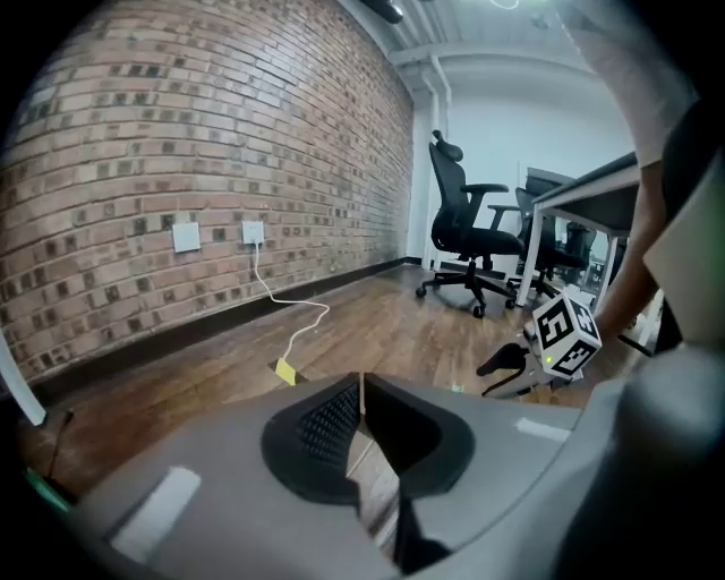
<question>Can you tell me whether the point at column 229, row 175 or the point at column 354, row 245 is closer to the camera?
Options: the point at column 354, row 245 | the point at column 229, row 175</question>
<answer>the point at column 229, row 175</answer>
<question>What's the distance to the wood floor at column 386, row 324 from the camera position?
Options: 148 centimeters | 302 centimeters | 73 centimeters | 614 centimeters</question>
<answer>73 centimeters</answer>
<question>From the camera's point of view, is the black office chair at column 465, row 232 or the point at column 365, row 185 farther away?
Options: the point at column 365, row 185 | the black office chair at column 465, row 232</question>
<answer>the point at column 365, row 185</answer>
